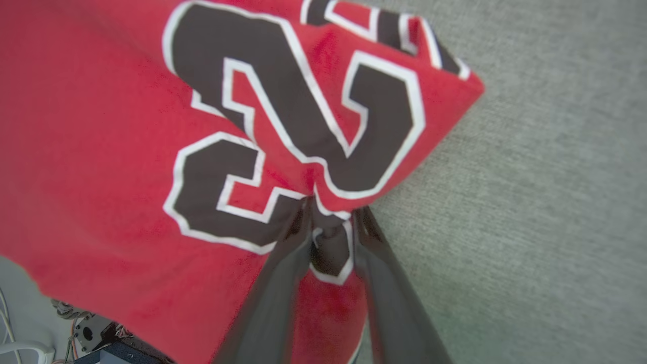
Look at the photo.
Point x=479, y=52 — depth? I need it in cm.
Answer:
7.9cm
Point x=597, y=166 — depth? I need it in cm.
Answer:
7.5cm
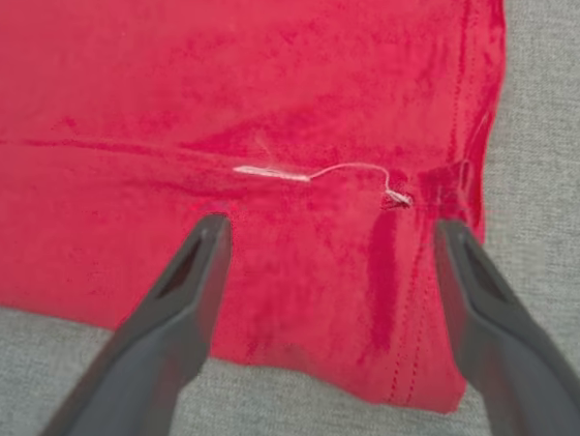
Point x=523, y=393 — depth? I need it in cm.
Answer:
6.9cm
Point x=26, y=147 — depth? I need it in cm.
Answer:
20.0cm
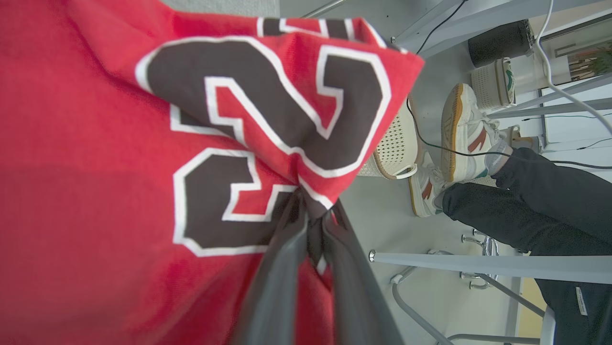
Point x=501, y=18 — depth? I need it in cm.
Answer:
47.7cm
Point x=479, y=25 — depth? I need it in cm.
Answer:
52.4cm
